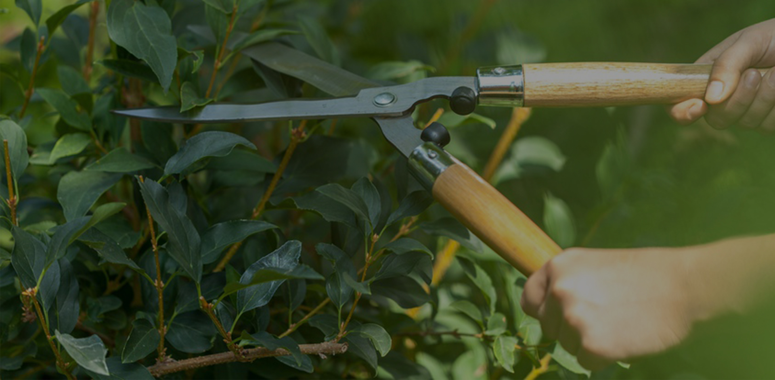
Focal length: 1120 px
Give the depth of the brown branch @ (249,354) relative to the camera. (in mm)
I'd say 794 mm.
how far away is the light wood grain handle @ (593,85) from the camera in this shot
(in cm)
Depth: 83.9 cm.
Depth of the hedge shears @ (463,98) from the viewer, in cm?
Roughly 84.7 cm.
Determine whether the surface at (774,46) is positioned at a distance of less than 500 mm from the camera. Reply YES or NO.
NO
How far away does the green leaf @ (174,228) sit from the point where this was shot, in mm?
751 mm from the camera.
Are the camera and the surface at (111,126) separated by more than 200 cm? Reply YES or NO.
NO
